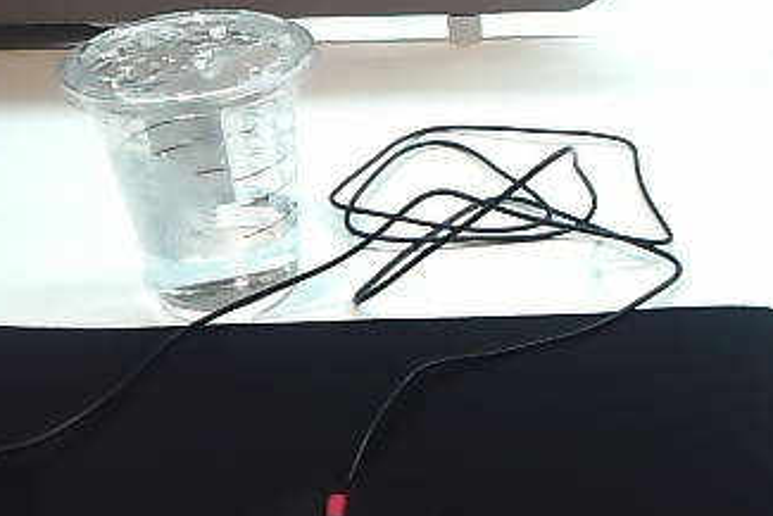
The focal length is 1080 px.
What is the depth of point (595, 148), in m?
0.563
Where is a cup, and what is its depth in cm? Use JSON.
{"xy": [186, 93], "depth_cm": 37.7}
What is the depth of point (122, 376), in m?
0.396
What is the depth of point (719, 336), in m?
0.401
